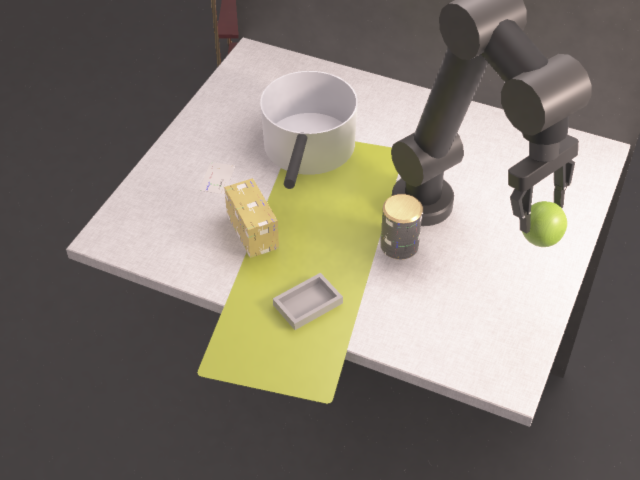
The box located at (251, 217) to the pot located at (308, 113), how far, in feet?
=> 1.3 feet
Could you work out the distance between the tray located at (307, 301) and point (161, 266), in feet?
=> 1.0 feet
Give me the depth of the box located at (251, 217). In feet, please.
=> 6.2 feet
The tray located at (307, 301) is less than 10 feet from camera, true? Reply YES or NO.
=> YES
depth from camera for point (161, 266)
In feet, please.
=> 6.2 feet
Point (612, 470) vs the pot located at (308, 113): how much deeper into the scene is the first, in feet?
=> 1.2 feet
